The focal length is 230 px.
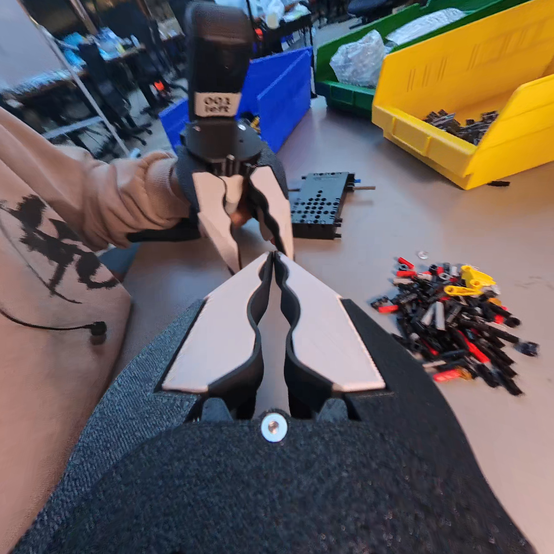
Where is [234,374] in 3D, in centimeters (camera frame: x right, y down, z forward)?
(-1.2, 2.8, 6.7)

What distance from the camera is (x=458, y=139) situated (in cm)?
24.7

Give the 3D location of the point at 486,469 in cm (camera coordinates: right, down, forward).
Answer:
(12.1, 11.1, 13.4)

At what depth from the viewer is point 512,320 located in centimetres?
17.3

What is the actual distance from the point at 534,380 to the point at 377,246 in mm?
153

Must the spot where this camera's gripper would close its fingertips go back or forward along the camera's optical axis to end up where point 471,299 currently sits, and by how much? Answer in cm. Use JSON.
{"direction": "forward", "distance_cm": 3.5}

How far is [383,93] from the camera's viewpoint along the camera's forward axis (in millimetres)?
346

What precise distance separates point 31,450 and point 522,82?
0.735 metres

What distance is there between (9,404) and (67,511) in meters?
0.188

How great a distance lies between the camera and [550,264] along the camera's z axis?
0.196 metres

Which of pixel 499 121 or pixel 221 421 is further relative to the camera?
pixel 499 121

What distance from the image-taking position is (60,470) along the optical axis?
16.8cm

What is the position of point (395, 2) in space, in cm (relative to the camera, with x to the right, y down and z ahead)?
(121.9, -283.5, 239.8)

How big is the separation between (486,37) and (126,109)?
3.841 meters

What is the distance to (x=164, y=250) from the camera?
34.1cm

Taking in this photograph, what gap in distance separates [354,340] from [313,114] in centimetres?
59.4

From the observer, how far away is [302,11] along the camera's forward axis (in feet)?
5.973

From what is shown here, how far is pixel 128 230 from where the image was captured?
34.8cm

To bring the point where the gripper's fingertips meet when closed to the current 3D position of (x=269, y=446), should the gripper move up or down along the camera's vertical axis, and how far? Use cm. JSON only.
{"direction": "down", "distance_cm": 5.0}

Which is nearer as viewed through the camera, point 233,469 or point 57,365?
point 233,469

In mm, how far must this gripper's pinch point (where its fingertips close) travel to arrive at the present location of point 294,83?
458

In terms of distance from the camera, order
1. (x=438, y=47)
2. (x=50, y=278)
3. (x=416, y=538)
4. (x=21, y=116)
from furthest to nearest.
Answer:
(x=21, y=116) → (x=438, y=47) → (x=50, y=278) → (x=416, y=538)

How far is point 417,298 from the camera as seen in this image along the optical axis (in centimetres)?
19.8

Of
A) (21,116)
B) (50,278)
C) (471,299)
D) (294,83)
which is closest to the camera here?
(471,299)

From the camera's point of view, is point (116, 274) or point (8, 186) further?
point (116, 274)

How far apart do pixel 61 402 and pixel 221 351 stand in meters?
0.199

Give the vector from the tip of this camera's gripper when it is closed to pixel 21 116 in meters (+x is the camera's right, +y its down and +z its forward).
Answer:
(-2.769, -1.724, 2.363)
